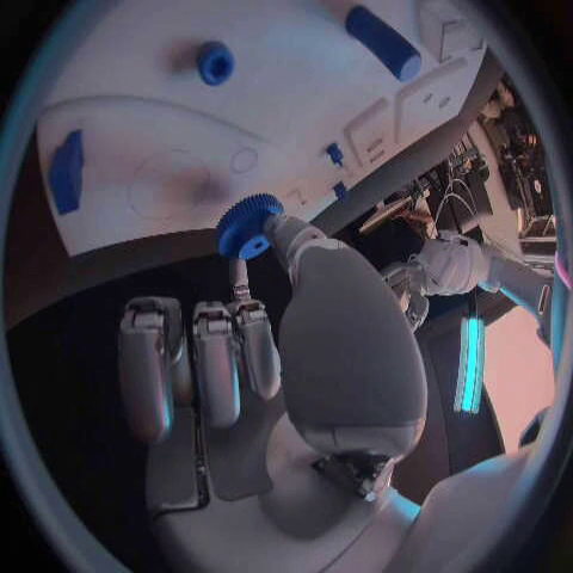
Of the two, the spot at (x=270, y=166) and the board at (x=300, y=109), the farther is the spot at (x=270, y=166).
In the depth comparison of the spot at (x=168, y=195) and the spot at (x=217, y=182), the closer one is the spot at (x=168, y=195).
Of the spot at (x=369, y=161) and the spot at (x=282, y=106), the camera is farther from the spot at (x=369, y=161).
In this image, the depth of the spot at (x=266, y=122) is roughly 9.3 cm.
